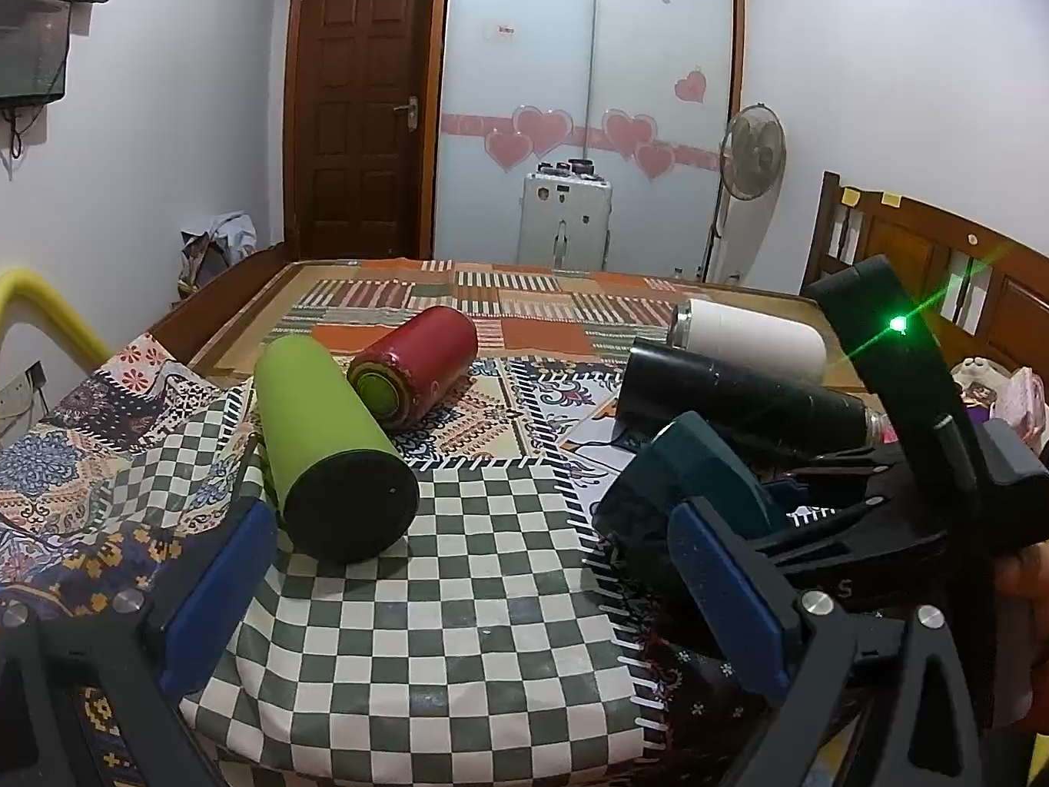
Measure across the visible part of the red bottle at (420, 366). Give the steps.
Physical size ≈ 5.9 cm
Opposite edges: (393, 329), (444, 398)
Apparent size = √((444 − 393)² + (398 − 329)²) = 86 px
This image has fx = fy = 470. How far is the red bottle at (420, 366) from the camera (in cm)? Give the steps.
Depth = focal length × physical size ÷ apparent size = 470 × 5.9 ÷ 86 = 32.2 cm
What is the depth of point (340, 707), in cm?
13.6
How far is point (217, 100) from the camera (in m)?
1.707
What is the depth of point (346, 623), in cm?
17.7
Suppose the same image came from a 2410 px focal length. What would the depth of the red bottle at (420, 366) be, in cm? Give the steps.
Depth = focal length × physical size ÷ apparent size = 2410 × 5.9 ÷ 86 = 165.3 cm
